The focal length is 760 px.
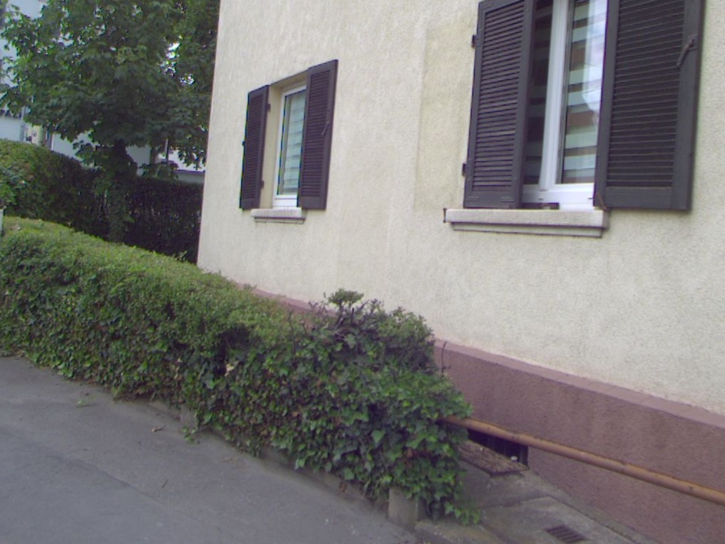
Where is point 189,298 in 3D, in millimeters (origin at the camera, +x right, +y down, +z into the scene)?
(-969, 141, 4281)

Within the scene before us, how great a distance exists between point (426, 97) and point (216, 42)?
300 inches

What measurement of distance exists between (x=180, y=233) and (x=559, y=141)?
31.4 ft

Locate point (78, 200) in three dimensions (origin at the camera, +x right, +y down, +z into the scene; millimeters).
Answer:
(-4279, -1037, 11490)

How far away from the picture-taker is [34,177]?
386 inches

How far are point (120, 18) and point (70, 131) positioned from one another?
171 centimetres

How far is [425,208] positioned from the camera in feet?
17.5

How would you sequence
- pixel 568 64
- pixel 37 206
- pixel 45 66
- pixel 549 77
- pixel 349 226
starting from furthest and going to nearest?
pixel 45 66, pixel 37 206, pixel 349 226, pixel 549 77, pixel 568 64

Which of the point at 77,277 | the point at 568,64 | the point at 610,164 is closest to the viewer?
the point at 610,164

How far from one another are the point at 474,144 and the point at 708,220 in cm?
181

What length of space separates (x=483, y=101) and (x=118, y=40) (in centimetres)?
782

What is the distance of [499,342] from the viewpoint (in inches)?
179

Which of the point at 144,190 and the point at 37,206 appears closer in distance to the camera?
the point at 37,206

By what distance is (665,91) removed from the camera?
3.47m

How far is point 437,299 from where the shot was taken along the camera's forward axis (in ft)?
16.9

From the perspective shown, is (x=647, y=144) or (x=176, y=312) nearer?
(x=647, y=144)

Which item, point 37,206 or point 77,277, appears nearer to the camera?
point 77,277

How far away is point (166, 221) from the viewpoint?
507 inches

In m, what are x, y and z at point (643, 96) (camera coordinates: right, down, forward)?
(1.37, -0.82, 3.60)

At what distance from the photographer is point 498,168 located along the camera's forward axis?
4.63 m

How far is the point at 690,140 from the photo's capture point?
3.34m

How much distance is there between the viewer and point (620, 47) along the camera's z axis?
12.2ft

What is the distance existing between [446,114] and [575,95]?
1005 mm
